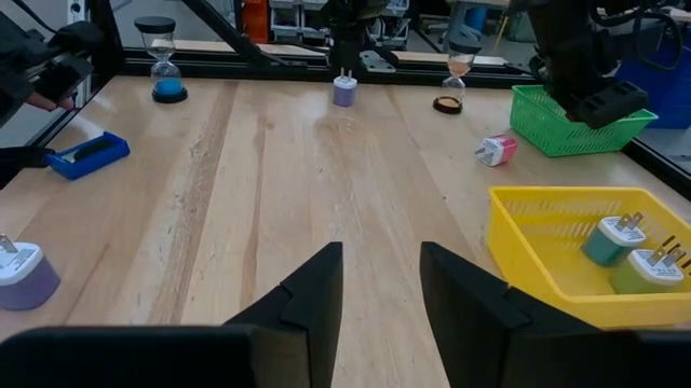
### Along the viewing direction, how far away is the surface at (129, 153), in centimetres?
36.9 cm.

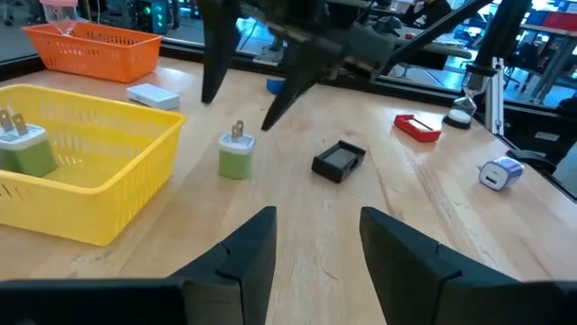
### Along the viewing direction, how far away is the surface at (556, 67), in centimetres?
305.6 cm.

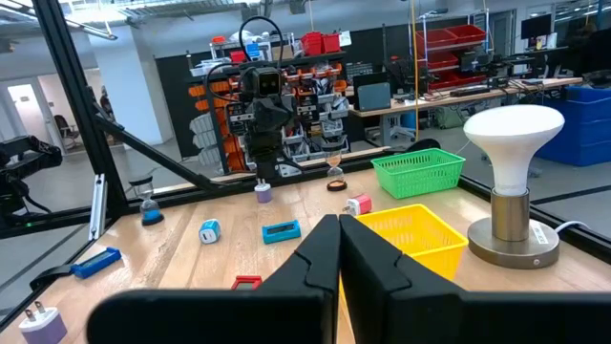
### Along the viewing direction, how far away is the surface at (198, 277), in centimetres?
43.6 cm.

